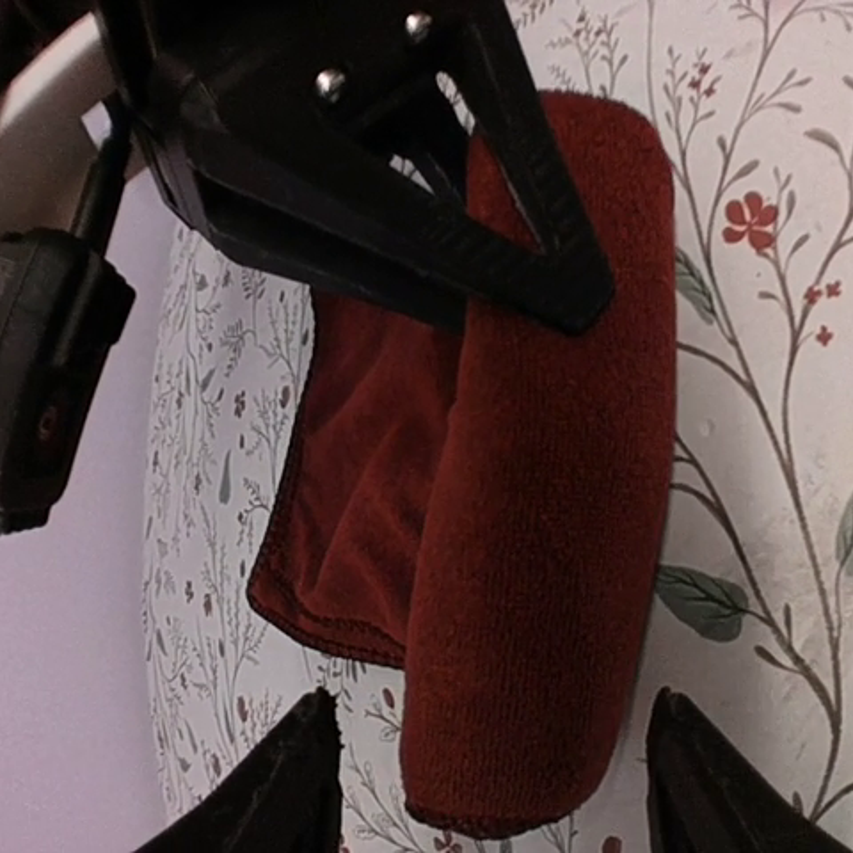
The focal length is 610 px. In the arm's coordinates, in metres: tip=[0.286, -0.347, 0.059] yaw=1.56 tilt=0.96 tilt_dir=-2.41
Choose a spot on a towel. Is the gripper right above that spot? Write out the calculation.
Towel: at (464, 534)
Spot straight below the gripper: (518, 717)
Offset right in the picture ~ -0.008 m
Offset up in the picture ~ 0.034 m
Picture right, in the arm's axes = (cos(yaw), sin(yaw)) = (cos(1.56), sin(1.56)) = (0.011, 1.000)
Picture up, in the arm's axes = (-sin(yaw), cos(yaw)) = (-1.000, 0.011)
Move = offset right * picture right + offset up * picture up = -0.008 * (0.011, 1.000) + 0.034 * (-1.000, 0.011) = (-0.034, -0.008) m
Goal = tip + move = (0.286, -0.347) + (-0.034, -0.008) = (0.252, -0.355) m
Distance to move = sqrt((-0.034)**2 + (-0.008)**2) = 0.035 m
Lined up (within 0.02 m)? 0.035 >= 0.02, so no
